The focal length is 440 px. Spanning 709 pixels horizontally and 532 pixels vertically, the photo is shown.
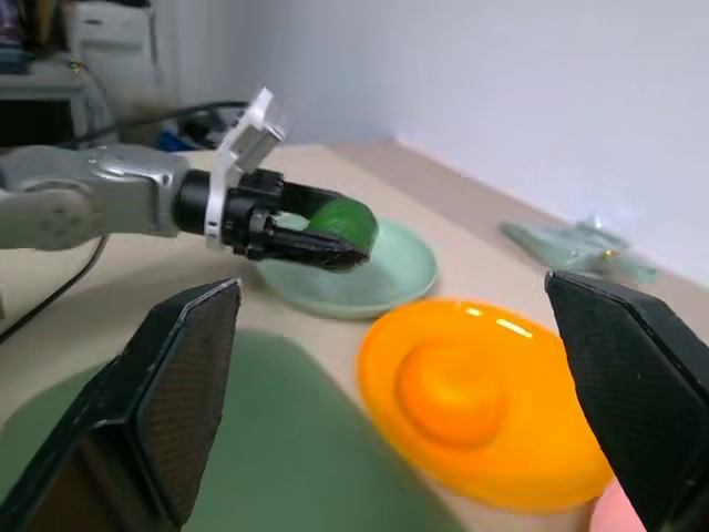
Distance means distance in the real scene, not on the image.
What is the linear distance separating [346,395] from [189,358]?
26.0 cm

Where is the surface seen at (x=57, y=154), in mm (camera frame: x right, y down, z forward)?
(-197, -75, 292)

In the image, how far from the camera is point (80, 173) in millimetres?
288

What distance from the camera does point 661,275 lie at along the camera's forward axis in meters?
0.550

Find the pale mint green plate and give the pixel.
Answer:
[377, 277]

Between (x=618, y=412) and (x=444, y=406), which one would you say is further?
(x=444, y=406)

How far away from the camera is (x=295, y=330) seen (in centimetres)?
37.3

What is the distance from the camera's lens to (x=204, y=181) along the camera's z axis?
1.065ft

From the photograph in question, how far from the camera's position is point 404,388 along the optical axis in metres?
0.300

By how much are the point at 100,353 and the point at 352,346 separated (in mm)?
193

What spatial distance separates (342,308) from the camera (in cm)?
38.8

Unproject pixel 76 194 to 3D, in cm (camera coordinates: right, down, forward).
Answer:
(-17.8, -4.6, 28.4)

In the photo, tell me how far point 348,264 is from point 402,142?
0.571m

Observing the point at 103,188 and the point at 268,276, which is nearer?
the point at 103,188

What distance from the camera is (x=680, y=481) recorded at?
0.061 metres

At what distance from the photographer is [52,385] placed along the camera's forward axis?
0.293m

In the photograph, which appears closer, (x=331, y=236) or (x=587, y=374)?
(x=587, y=374)

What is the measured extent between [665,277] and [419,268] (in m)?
0.333
